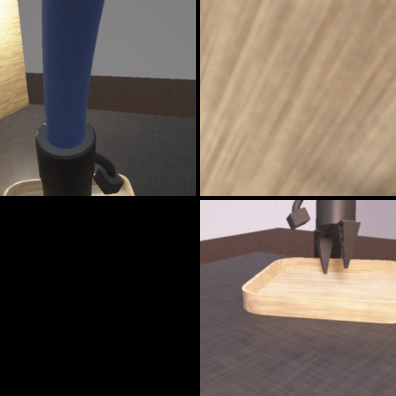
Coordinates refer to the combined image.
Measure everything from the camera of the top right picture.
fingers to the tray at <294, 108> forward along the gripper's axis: 2.3 centimeters
